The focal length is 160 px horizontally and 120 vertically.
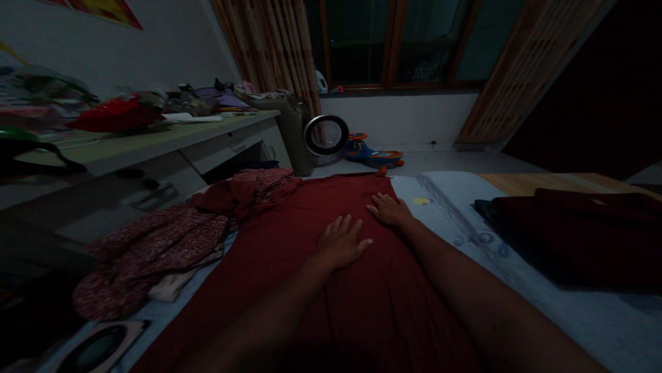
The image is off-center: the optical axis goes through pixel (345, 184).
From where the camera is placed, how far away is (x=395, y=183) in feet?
2.052

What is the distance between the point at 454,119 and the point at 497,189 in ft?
6.430

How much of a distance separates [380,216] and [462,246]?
0.641 ft

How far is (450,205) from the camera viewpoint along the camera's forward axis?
46.5 centimetres

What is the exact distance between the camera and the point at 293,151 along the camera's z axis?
1419 mm

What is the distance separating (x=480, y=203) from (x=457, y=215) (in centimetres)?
6.9

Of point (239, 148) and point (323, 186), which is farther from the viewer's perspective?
point (239, 148)

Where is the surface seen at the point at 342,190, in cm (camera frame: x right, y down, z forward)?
(-0.9, 2.8, 55.0)

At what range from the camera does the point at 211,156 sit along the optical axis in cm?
57.6

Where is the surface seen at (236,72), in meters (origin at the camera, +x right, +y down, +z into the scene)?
(-0.966, -1.312, 1.426)

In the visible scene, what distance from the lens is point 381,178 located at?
0.615 metres

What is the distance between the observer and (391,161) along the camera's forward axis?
5.414 ft

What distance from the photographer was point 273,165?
866 mm

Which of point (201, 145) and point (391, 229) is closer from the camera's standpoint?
point (391, 229)

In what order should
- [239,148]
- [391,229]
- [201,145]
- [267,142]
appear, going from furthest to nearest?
[267,142] > [239,148] > [201,145] > [391,229]

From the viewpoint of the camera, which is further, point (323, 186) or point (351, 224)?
point (323, 186)

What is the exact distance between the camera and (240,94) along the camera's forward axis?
1.174m

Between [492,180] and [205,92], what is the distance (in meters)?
1.443

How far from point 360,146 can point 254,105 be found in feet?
3.606

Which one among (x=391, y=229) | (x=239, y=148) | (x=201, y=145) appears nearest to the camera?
(x=391, y=229)

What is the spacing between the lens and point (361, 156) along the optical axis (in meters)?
1.947

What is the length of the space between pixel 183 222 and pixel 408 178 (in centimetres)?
68.1

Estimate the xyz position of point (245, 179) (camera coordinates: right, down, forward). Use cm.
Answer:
(-34.9, -2.2, 56.3)
